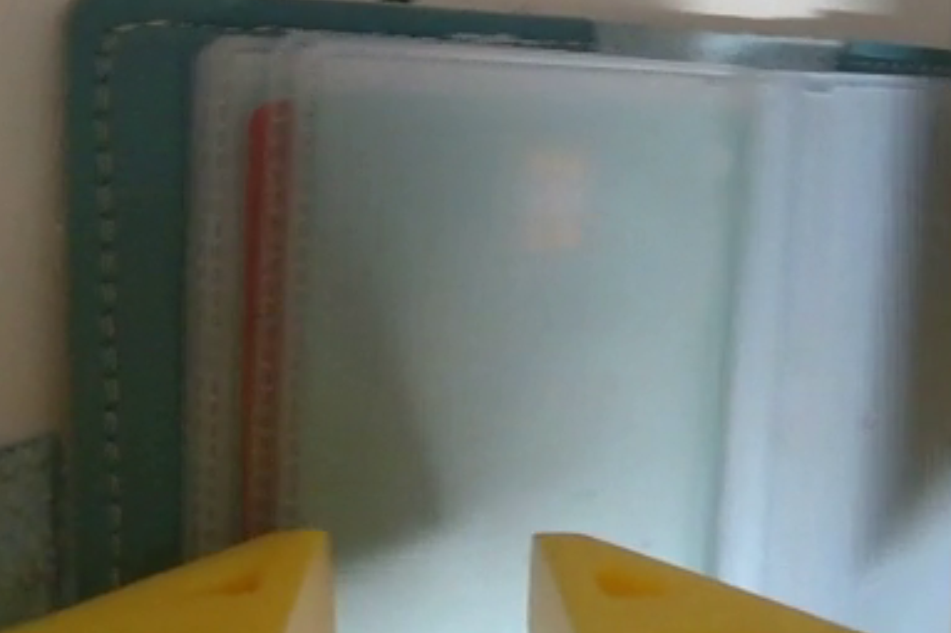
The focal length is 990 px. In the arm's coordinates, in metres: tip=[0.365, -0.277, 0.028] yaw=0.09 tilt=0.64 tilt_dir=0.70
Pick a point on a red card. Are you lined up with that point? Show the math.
Red card: pixel (266, 338)
Where the gripper would land, going straight down: (384, 539)
Offset right in the picture: about -0.012 m
Offset up in the picture: about 0.022 m
Picture right, in the arm's axes = (cos(yaw), sin(yaw)) = (cos(0.09), sin(0.09)) = (0.996, 0.090)
Picture up, in the arm's axes = (-sin(yaw), cos(yaw)) = (-0.090, 0.996)
Move = offset right * picture right + offset up * picture up = -0.012 * (0.996, 0.090) + 0.022 * (-0.090, 0.996) = (-0.014, 0.021) m
Goal = tip + move = (0.365, -0.277) + (-0.014, 0.021) = (0.351, -0.256) m
Distance to move = sqrt((-0.014)^2 + 0.021^2) = 0.025 m
Lined up (within 0.02 m)? 0.025 >= 0.02, so no
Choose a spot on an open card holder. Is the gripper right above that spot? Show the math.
Open card holder: pixel (125, 314)
Where the gripper would land, going straight down: (384, 539)
Offset right in the picture: about -0.025 m
Offset up in the picture: about 0.025 m
Picture right, in the arm's axes = (cos(yaw), sin(yaw)) = (cos(0.09), sin(0.09)) = (0.996, 0.090)
Picture up, in the arm's axes = (-sin(yaw), cos(yaw)) = (-0.090, 0.996)
Move = offset right * picture right + offset up * picture up = -0.025 * (0.996, 0.090) + 0.025 * (-0.090, 0.996) = (-0.027, 0.023) m
Goal = tip + move = (0.365, -0.277) + (-0.027, 0.023) = (0.338, -0.254) m
Distance to move = sqrt((-0.027)^2 + 0.023^2) = 0.035 m
Lined up (within 0.02 m)? 0.035 >= 0.02, so no
